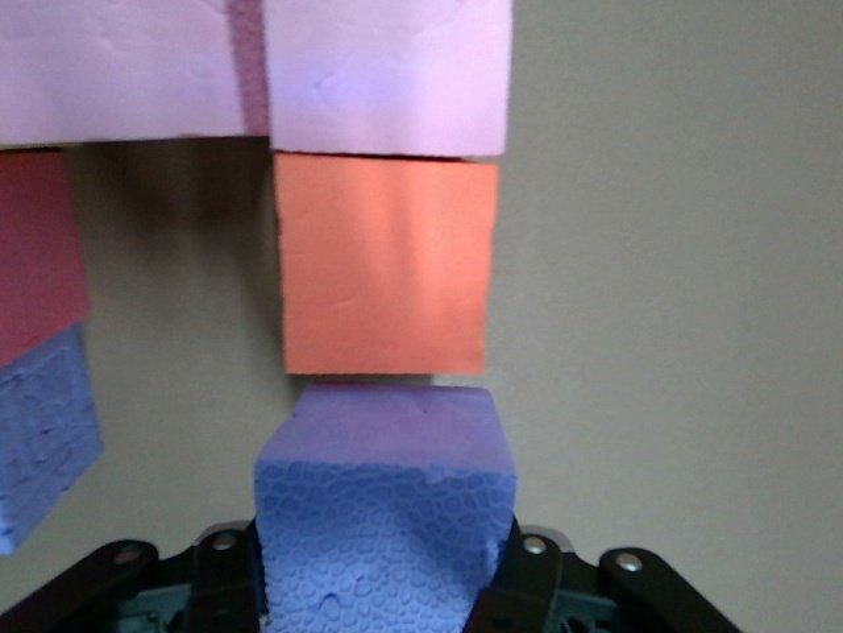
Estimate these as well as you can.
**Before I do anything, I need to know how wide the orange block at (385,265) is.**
5.8 centimetres.

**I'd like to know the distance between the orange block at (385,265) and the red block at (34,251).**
11.6 centimetres.

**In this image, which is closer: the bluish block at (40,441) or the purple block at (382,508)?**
The purple block.

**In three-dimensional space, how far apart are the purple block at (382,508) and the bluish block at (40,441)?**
13.9 centimetres.

